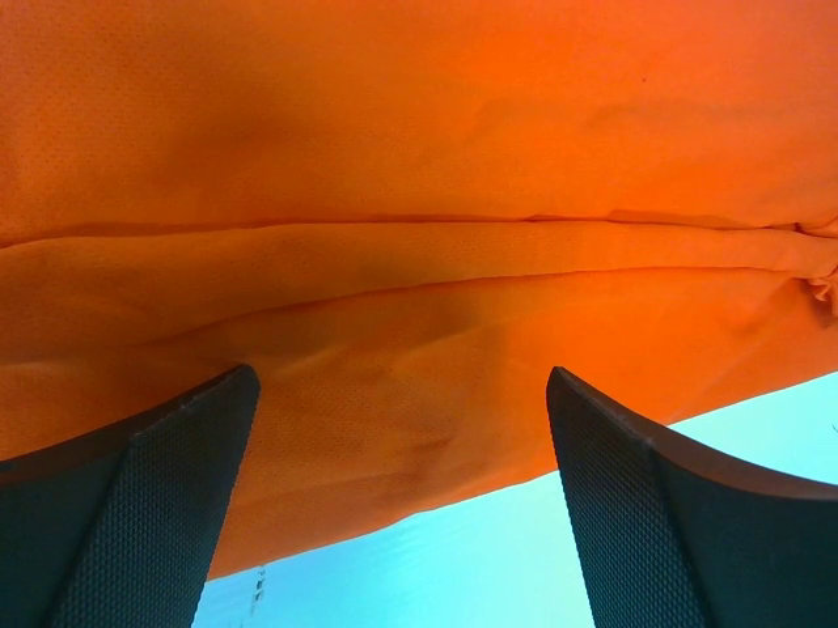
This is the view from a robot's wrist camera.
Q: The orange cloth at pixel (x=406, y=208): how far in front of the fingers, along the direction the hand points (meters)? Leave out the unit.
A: 0.038
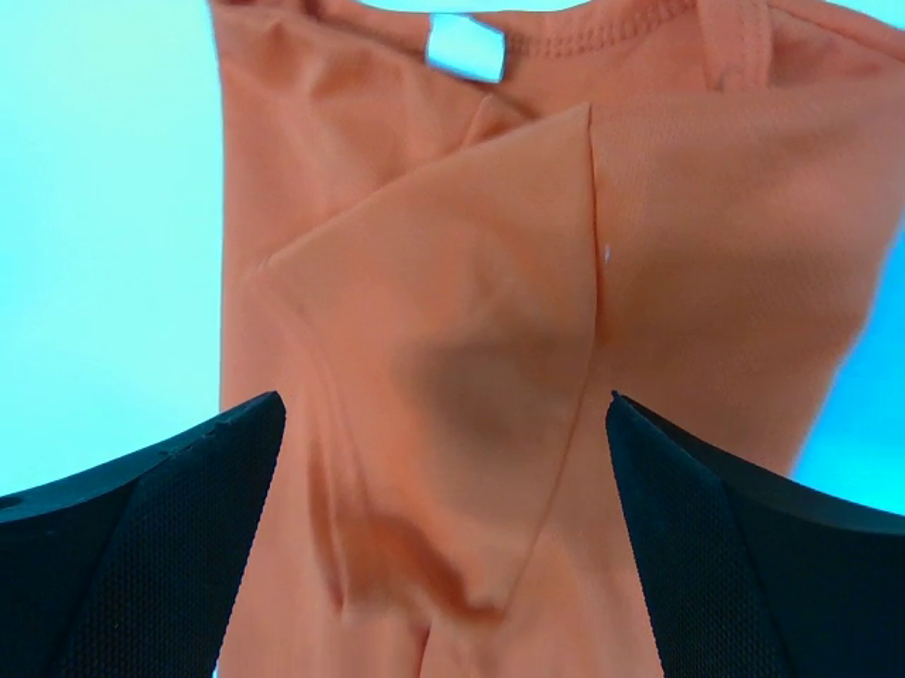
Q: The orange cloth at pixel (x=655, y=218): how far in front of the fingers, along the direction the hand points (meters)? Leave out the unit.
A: 0.040
